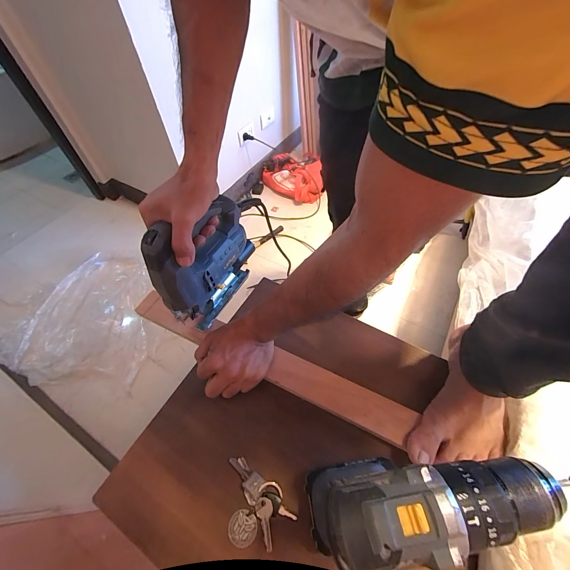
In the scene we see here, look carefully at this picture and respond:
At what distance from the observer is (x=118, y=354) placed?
0.98m

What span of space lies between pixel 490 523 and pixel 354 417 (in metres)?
0.22

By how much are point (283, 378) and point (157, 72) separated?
1009mm

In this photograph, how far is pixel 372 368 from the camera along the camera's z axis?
0.44m

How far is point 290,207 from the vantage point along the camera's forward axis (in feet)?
4.90

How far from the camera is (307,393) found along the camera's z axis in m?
0.41

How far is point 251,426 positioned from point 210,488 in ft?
0.28

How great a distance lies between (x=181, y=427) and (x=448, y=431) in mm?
363

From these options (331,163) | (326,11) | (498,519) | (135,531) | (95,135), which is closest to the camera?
(498,519)

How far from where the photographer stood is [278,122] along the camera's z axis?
154.5cm

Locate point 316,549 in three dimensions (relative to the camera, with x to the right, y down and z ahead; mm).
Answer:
(35, 299, 312)

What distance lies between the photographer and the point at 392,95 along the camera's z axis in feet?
0.44

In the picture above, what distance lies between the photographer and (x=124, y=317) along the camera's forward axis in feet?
3.42

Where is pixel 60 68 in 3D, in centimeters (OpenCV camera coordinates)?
(-86.8, -83.8, 106.8)

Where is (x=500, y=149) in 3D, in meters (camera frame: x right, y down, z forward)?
(0.091, -0.057, 0.116)

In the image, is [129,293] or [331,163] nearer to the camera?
[331,163]

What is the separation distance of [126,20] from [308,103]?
3.158ft

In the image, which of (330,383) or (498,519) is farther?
(330,383)

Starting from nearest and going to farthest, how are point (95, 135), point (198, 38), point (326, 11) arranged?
point (326, 11)
point (198, 38)
point (95, 135)

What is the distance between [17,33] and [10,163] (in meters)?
1.24

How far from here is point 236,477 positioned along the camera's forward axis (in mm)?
363

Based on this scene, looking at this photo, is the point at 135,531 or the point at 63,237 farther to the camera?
the point at 63,237

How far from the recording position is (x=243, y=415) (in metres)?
0.41
